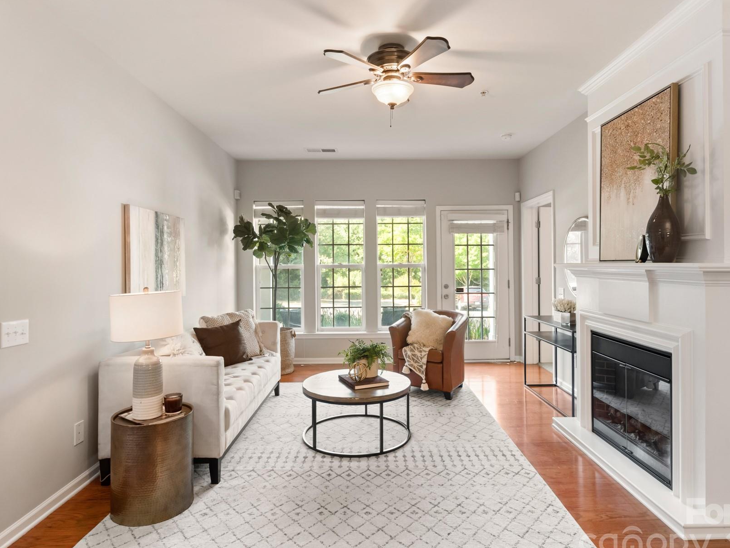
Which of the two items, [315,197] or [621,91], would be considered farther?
[315,197]

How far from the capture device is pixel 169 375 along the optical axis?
2.79 m

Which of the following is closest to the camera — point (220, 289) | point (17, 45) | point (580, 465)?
point (17, 45)

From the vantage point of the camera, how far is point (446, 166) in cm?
619

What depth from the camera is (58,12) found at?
2.59m

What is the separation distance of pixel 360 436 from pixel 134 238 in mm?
2216

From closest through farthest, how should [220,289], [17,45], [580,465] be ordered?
[17,45]
[580,465]
[220,289]

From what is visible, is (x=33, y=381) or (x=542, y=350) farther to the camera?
(x=542, y=350)

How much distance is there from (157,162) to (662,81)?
11.9ft

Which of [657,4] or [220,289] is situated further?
[220,289]

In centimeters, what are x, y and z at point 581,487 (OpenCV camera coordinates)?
(128, 126, 273)

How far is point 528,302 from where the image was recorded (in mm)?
5929

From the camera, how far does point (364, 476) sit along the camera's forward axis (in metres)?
2.88

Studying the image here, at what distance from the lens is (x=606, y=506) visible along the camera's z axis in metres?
2.51

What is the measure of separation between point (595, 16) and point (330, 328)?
4.61 meters

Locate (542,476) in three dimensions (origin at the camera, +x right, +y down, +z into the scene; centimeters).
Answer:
(110, 125, 288)

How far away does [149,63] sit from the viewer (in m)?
3.21

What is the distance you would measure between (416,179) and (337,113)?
2.16m

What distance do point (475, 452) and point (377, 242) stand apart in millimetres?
3499

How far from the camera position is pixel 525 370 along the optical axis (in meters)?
4.80

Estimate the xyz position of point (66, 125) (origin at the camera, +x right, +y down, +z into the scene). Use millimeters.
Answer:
(-1710, -852, 2690)

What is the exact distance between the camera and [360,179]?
6.19 m

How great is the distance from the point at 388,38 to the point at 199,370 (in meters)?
2.31
